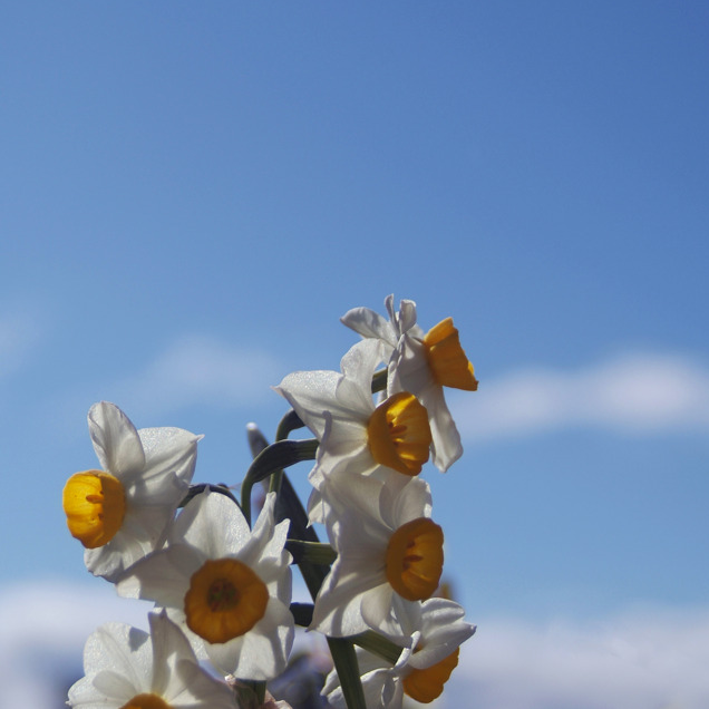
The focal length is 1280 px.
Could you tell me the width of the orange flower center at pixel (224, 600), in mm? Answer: 15 millimetres
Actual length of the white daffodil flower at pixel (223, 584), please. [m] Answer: 0.034 metres
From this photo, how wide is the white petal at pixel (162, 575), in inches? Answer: 0.4 inches
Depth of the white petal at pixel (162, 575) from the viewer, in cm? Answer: 23.1 centimetres
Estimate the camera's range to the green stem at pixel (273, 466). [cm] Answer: 24.6 centimetres
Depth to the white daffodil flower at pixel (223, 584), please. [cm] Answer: 23.0 centimetres
